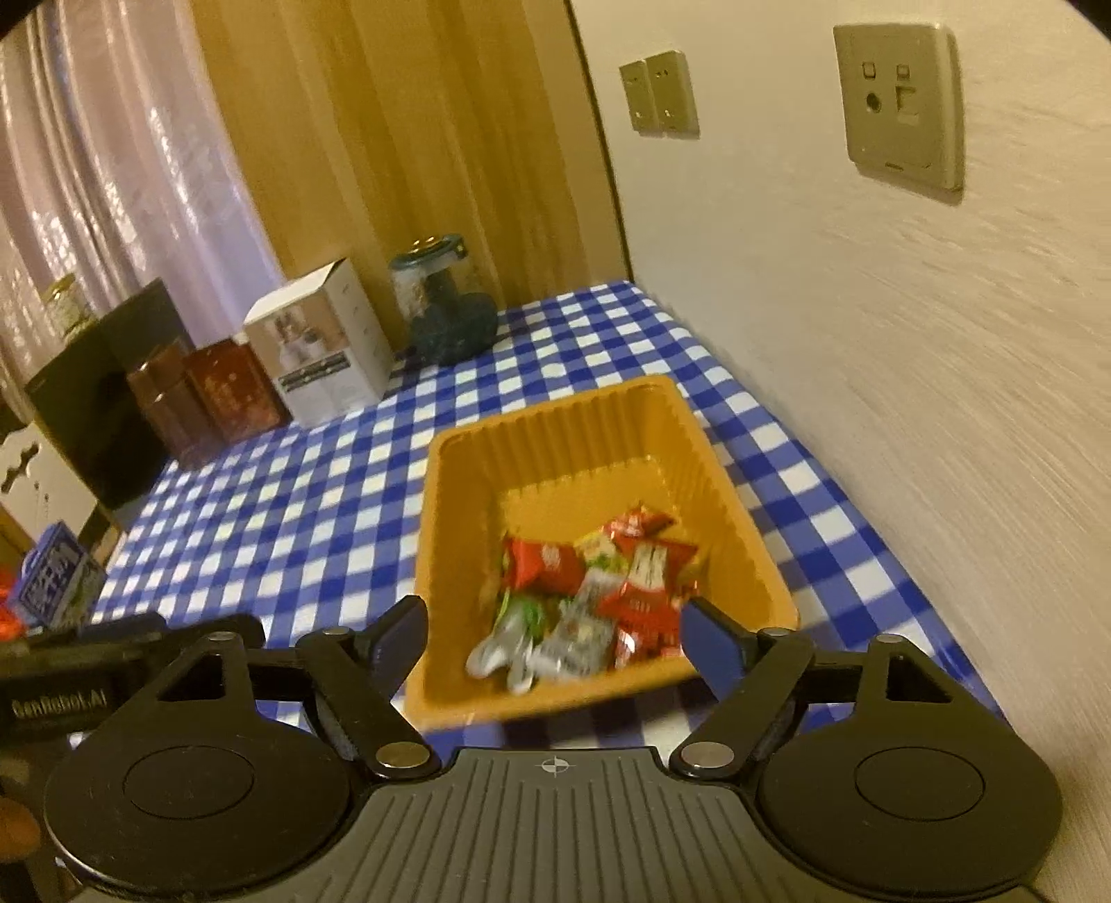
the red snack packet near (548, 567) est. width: 3.4 cm
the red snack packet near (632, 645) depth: 29.7 cm
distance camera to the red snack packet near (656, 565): 30.8 cm
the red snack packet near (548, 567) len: 5.7 cm
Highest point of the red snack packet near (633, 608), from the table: 4.5 cm
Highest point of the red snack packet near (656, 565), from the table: 5.0 cm
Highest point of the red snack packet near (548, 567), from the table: 4.7 cm
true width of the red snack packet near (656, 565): 3.3 cm
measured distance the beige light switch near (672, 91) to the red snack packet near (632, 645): 47.4 cm
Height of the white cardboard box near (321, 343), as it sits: 18.1 cm
